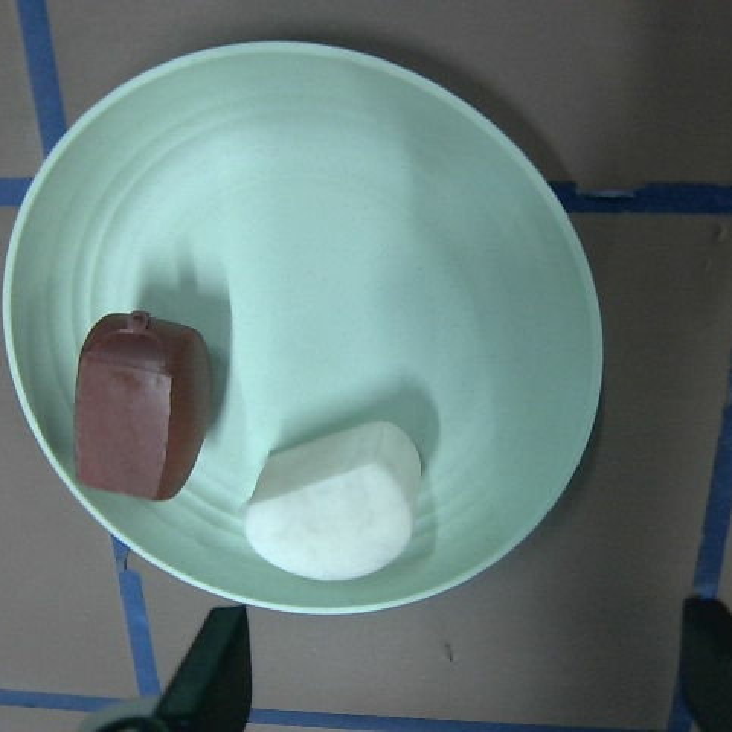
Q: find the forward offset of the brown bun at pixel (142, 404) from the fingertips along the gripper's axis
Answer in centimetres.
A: Around 6.6 centimetres forward.
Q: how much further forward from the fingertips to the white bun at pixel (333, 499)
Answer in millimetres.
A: 73 millimetres from the fingertips.
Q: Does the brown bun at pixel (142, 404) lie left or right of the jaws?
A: Looks like left.
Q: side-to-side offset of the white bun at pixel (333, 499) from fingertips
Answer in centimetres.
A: Just about 3.7 centimetres left.
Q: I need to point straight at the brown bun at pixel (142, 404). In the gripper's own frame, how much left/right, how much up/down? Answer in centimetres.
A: You'd move 9.5 centimetres left and 3.9 centimetres up.
